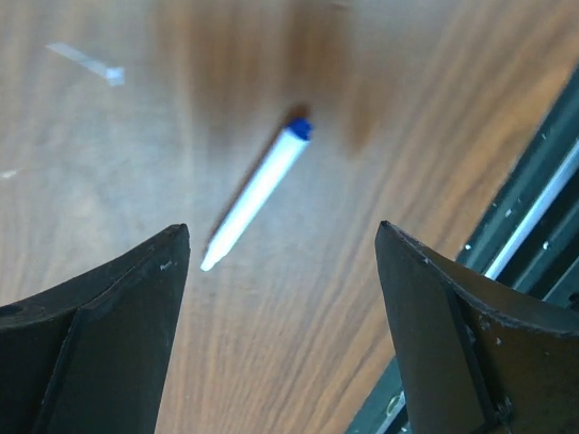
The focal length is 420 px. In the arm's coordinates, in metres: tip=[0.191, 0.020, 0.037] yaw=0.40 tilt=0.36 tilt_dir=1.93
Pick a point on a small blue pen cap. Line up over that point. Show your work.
Small blue pen cap: pixel (300, 127)
Where the gripper would land: (281, 186)
Error right in the image ~ 0.007 m
Error up in the image ~ 0.027 m
Image right, in the arm's axes = (cos(yaw), sin(yaw)) = (cos(0.40), sin(0.40)) = (0.921, 0.389)
Image up, in the arm's axes = (-sin(yaw), cos(yaw)) = (-0.389, 0.921)
Move = error right * image right + error up * image up = 0.007 * (0.921, 0.389) + 0.027 * (-0.389, 0.921) = (-0.004, 0.028) m
New position = tip + move = (0.191, 0.020) + (-0.004, 0.028) = (0.187, 0.048) m
Length of the move = sqrt((-0.004)**2 + 0.028**2) = 0.028 m
Already lined up (within 0.02 m)? 0.028 >= 0.02, so no
